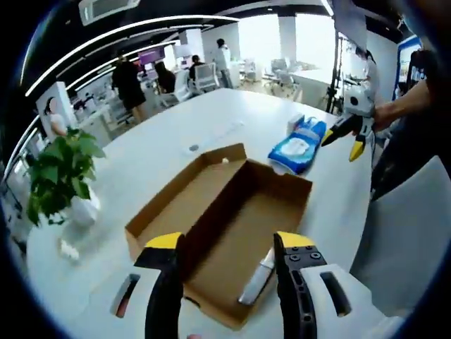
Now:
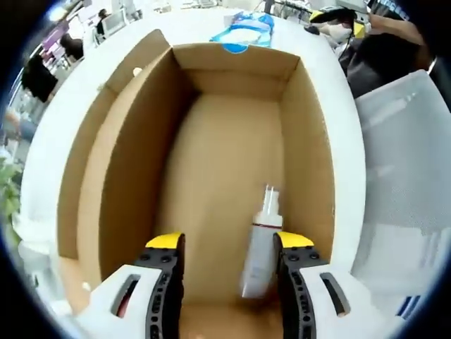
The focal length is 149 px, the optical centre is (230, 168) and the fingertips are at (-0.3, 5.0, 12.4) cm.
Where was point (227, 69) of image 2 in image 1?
[273, 181]
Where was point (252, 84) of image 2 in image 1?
[285, 192]
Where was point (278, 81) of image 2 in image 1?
[300, 194]
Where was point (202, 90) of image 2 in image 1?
[258, 186]
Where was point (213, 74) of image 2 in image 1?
[266, 180]
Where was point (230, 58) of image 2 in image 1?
[275, 176]
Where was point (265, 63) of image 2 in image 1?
[292, 184]
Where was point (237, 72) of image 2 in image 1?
[278, 184]
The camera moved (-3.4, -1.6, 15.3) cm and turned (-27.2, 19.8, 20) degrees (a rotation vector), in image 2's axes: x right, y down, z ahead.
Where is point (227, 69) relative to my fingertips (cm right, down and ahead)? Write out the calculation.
Match in image 1: (273, 181)
Lens distortion: too large to triangulate
Depth by eye ≈ 15.5 cm
Right of the camera ≈ -0.4 cm
Down from the camera ≈ -12.2 cm
From the fingertips = (right, down, depth) - fingertips = (-0.4, -12.2, 15.5) - (-0.3, 5.0, 12.4) = (-0.1, -17.2, 3.1) cm
Would closing now pinch that exact spot? no
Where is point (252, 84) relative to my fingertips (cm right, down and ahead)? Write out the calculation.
Match in image 1: (285, 192)
Lens distortion: too large to triangulate
Depth by eye ≈ 17.7 cm
Right of the camera ≈ 2.9 cm
Down from the camera ≈ -11.3 cm
From the fingertips = (right, down, depth) - fingertips = (2.9, -11.3, 17.7) - (-0.3, 5.0, 12.4) = (3.2, -16.3, 5.3) cm
Would closing now pinch that exact spot? no
